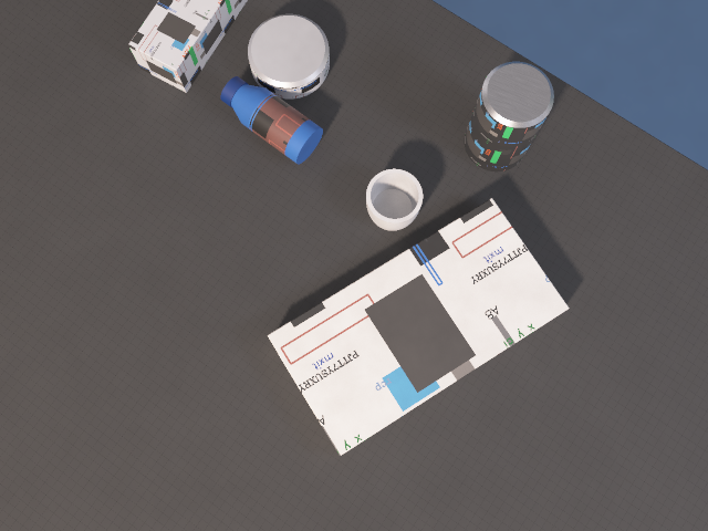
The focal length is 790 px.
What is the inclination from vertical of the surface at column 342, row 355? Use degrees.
90
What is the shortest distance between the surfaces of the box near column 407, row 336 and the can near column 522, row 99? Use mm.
39
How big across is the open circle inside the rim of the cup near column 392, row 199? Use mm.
48
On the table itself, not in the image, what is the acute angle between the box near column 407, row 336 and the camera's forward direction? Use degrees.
56
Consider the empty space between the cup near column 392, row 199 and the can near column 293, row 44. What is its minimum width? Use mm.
125
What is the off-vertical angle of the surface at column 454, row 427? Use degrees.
90
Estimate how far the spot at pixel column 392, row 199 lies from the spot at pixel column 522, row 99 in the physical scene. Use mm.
173
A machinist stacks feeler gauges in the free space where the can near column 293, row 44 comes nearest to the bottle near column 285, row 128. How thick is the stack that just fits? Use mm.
4
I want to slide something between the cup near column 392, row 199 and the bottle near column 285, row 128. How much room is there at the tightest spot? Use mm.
76
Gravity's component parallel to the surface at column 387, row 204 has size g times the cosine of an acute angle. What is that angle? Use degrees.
90
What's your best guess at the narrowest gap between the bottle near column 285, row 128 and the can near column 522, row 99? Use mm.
148
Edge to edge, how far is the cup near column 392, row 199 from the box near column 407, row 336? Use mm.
23
